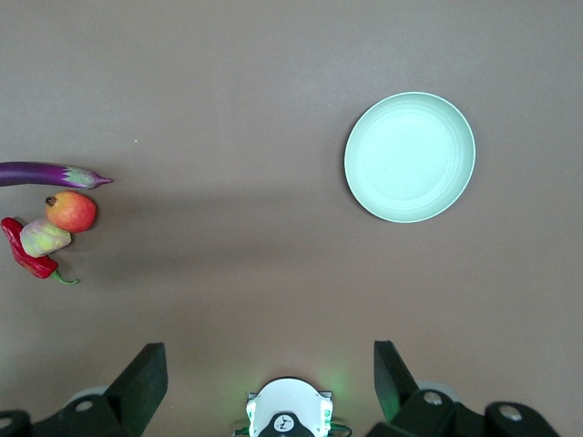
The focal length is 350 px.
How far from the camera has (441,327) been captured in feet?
2.318

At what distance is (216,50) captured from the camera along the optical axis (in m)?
0.597

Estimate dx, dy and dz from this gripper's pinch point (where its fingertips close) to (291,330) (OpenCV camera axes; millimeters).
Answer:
(7, 167, 562)

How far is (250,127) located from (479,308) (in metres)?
0.563

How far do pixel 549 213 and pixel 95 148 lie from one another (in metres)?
0.846

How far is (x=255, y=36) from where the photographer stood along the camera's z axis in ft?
1.932

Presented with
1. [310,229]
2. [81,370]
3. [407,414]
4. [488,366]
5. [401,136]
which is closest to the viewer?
[407,414]

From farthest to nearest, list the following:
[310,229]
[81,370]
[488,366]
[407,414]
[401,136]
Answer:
[81,370] → [488,366] → [310,229] → [401,136] → [407,414]

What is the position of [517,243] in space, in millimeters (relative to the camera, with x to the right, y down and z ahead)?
(420, 44, 655)

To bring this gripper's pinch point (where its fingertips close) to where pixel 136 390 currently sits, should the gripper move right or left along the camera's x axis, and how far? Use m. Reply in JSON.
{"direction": "left", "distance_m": 0.043}

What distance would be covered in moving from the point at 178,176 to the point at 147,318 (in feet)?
1.026

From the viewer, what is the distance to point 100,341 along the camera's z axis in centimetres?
75.7

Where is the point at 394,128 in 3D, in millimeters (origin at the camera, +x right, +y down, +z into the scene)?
(175, -158, 611)

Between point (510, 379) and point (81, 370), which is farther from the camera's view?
point (81, 370)

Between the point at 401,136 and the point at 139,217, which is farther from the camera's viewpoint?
the point at 139,217

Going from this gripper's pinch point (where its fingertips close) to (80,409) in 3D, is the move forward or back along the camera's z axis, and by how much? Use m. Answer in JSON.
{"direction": "back", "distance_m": 0.063}

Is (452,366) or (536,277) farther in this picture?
(452,366)

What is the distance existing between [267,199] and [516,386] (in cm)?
65.0

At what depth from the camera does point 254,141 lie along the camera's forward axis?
63.3 centimetres

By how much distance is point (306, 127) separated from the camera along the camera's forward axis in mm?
622

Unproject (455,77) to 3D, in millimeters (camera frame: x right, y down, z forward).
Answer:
(271, -240, 589)

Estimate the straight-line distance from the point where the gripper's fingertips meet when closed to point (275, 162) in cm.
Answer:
50.5

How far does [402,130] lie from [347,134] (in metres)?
0.094

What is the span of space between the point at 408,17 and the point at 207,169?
0.428 metres

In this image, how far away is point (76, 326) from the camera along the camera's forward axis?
0.750 m

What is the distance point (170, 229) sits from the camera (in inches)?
26.93

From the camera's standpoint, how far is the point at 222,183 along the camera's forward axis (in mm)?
655
